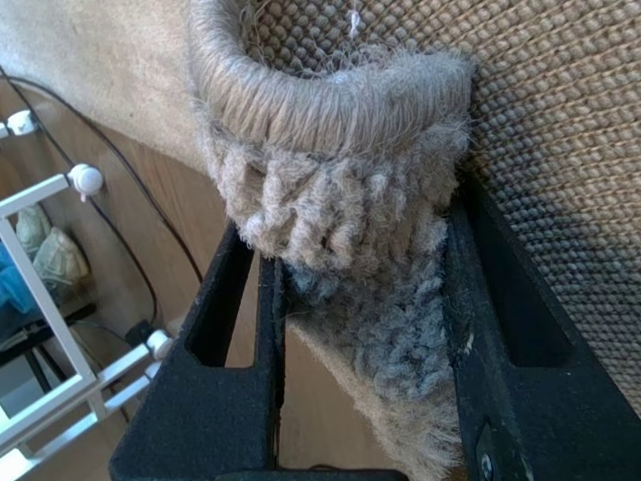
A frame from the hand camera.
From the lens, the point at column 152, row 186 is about 77.3 centimetres away.
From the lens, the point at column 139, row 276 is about 108.0 centimetres away.
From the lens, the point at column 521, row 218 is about 14.1 centimetres away.
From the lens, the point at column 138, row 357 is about 112.7 centimetres away.
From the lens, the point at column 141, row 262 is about 101.9 centimetres away.
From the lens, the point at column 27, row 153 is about 128.5 centimetres away.
